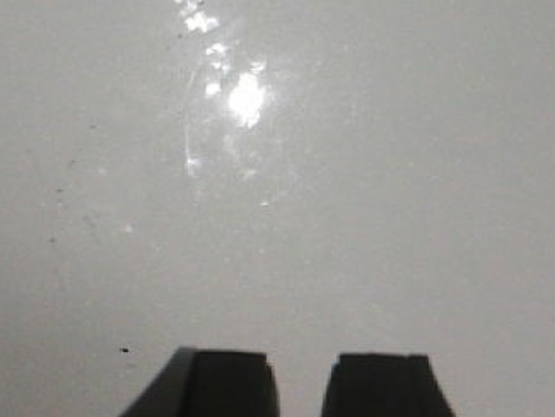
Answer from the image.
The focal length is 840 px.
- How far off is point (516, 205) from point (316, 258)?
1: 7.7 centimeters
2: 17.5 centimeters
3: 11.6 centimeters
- 1
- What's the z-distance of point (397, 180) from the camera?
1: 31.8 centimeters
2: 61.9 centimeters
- 1
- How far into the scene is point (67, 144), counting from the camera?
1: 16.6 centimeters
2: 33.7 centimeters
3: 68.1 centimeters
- 2
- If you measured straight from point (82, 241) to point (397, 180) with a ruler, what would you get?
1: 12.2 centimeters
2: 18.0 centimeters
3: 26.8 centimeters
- 1
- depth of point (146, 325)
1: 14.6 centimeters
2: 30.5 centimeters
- 2
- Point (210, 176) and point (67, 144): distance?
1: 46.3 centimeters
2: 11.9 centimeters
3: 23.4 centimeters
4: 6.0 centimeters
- 4
